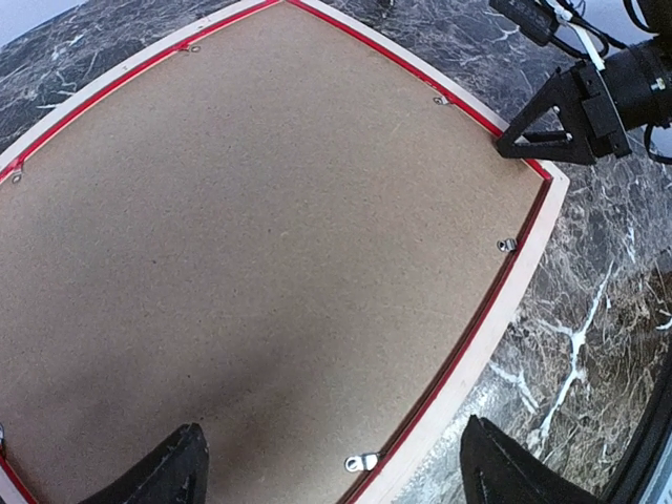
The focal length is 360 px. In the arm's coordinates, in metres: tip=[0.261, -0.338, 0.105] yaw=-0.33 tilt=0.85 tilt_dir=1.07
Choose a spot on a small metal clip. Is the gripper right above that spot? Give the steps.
Small metal clip: pixel (360, 462)
Where the gripper would land: (304, 426)
Error right in the image ≈ 0.029 m
Error up in the image ≈ -0.021 m
Image right, in the arm's axes = (cos(yaw), sin(yaw)) = (cos(-0.33), sin(-0.33)) = (0.946, -0.324)
Image up, in the arm's axes = (-sin(yaw), cos(yaw)) = (0.324, 0.946)
Move = error right * image right + error up * image up = 0.029 * (0.946, -0.324) + (-0.021) * (0.324, 0.946) = (0.021, -0.029) m
Goal = tip + move = (0.261, -0.338) + (0.021, -0.029) = (0.282, -0.367) m
Distance to move = sqrt(0.021^2 + (-0.029)^2) = 0.036 m
Lined up (within 0.02 m)? 0.036 >= 0.02, so no
